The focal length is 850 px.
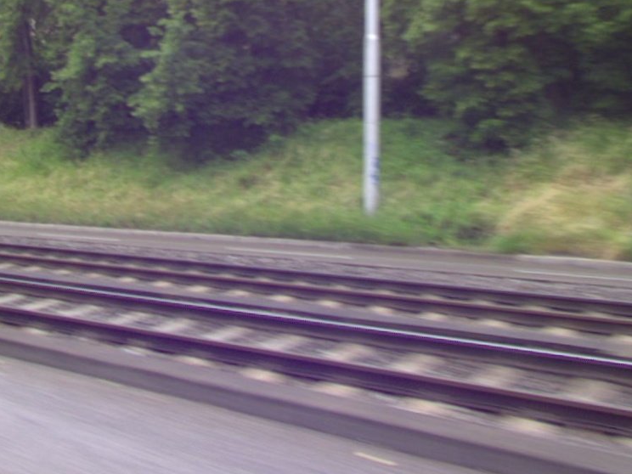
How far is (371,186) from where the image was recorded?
22394mm

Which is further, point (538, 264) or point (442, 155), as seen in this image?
point (442, 155)

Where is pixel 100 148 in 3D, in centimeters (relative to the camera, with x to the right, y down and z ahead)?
(-806, -318, 3092)

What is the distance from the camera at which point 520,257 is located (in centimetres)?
1937

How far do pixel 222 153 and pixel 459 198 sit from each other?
8858 millimetres

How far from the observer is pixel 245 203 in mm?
23902

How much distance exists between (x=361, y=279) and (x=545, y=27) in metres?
12.1

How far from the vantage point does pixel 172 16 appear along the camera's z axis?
26.9 meters

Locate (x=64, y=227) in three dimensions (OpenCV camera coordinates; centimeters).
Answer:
(-805, -27, 2637)

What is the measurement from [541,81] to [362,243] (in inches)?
258

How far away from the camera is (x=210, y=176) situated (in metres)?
26.9

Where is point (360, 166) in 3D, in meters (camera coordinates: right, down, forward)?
(1.22, -1.98, 24.55)

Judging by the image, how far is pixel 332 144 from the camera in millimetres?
26300

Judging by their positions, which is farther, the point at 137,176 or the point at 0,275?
the point at 137,176

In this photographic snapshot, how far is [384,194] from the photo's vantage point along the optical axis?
75.3 feet

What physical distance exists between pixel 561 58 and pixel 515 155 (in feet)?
9.52

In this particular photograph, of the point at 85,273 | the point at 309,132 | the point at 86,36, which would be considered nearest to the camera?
the point at 85,273

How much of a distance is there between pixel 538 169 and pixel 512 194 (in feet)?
3.23

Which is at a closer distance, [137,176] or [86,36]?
[137,176]

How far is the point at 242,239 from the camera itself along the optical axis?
22915mm

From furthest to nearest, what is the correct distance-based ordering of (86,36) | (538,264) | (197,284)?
(86,36), (538,264), (197,284)

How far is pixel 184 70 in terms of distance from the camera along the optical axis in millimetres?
25521

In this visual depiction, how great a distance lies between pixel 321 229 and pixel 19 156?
631 inches
